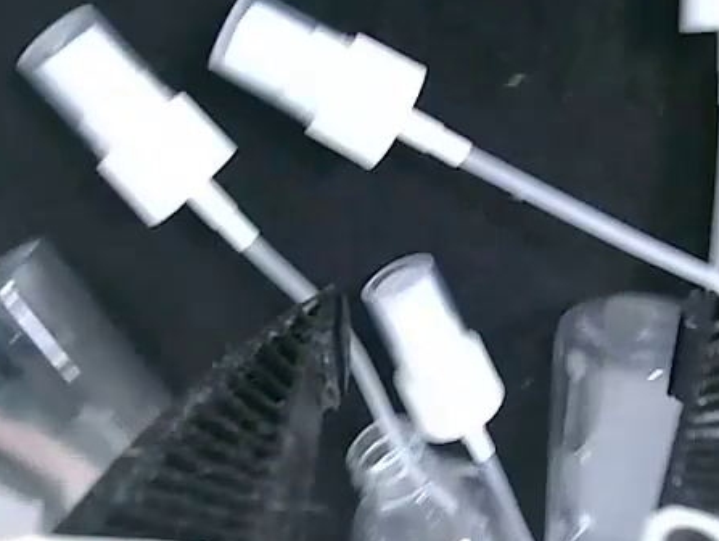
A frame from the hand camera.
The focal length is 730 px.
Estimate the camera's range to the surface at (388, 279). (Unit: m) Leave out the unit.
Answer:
0.182
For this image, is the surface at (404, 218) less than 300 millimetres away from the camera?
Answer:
Yes
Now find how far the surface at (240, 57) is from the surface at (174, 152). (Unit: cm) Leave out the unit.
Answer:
2.4
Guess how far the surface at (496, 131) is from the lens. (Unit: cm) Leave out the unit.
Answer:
17.5
